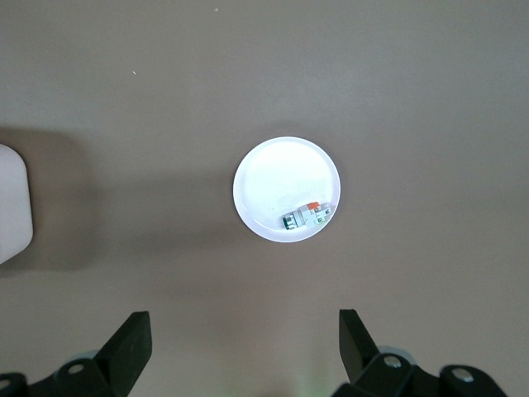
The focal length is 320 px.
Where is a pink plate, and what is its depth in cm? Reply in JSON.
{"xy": [273, 178], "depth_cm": 56.1}
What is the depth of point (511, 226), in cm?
58.5
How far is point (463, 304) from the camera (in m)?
0.617
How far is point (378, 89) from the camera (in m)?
0.535
